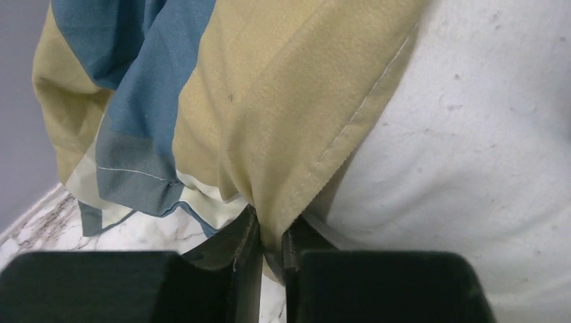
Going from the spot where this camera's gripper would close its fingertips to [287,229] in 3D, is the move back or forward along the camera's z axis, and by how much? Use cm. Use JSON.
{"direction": "back", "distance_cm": 5.0}

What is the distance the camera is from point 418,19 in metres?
0.078

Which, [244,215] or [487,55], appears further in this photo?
[244,215]

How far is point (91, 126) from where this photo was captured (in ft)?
0.632

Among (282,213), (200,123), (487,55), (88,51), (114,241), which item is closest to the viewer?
(487,55)

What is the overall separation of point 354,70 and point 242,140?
4.5 centimetres

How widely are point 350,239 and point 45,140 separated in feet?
1.210

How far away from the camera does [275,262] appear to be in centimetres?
11.3

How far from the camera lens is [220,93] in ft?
0.384

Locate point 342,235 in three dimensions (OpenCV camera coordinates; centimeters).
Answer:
(2.1, 2.8, 11.4)

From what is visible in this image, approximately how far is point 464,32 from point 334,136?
0.045 meters

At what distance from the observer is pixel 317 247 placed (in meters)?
0.082

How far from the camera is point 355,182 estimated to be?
98 millimetres

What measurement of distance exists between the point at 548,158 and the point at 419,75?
0.043 meters

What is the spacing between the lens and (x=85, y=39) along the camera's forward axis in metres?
0.156

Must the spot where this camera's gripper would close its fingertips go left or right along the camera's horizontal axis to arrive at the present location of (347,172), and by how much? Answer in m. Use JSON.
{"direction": "right", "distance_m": 0.027}

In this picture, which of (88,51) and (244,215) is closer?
(244,215)

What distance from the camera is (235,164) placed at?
4.38 inches

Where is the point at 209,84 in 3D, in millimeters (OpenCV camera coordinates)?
(-33, -33, 121)

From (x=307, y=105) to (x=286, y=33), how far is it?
1.04 inches

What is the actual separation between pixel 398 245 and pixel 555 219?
0.149 feet

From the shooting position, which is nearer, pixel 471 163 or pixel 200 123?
pixel 471 163

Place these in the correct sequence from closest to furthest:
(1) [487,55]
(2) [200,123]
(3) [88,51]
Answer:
1. (1) [487,55]
2. (2) [200,123]
3. (3) [88,51]

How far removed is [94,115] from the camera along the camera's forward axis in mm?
192

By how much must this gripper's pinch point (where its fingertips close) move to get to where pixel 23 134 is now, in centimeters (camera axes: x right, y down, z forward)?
(-27.5, -5.2, 15.8)

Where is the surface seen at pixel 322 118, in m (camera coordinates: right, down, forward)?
(0.011, -0.014, 0.089)

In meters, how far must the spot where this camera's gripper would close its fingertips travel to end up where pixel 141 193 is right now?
0.100
